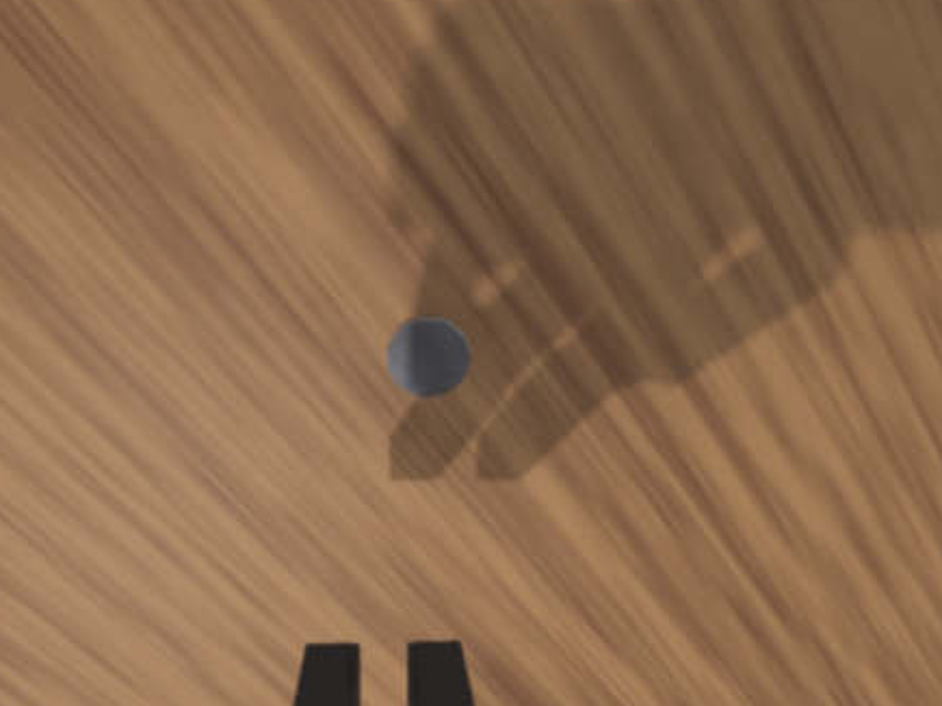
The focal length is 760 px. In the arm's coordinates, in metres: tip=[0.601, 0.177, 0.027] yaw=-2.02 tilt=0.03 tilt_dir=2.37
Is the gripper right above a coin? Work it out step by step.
Coin: at (427, 356)
Where the gripper would land: (384, 539)
Offset right in the picture ≈ 0.011 m
Offset up in the picture ≈ 0.053 m
Picture right, in the arm's axes = (cos(yaw), sin(yaw)) = (cos(-2.02), sin(-2.02)) = (-0.434, -0.901)
Picture up, in the arm's axes = (-sin(yaw), cos(yaw)) = (0.901, -0.434)
Move = offset right * picture right + offset up * picture up = 0.011 * (-0.434, -0.901) + 0.053 * (0.901, -0.434) = (0.043, -0.033) m
Target = tip + move = (0.601, 0.177) + (0.043, -0.033) = (0.644, 0.144) m
Length of the move = sqrt(0.043^2 + (-0.033)^2) = 0.054 m
Lined up (within 0.02 m)? 0.054 >= 0.02, so no
